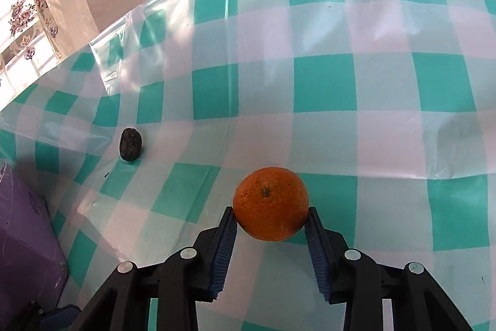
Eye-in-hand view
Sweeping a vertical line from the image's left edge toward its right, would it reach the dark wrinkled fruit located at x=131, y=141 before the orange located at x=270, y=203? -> Yes.
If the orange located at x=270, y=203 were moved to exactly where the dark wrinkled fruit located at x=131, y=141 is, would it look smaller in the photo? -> Yes.
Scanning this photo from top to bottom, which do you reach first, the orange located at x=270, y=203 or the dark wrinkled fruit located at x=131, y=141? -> The dark wrinkled fruit.
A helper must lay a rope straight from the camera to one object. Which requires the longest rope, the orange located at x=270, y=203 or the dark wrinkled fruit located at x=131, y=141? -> The dark wrinkled fruit.
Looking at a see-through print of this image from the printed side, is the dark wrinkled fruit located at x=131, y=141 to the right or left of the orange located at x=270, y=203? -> Left.
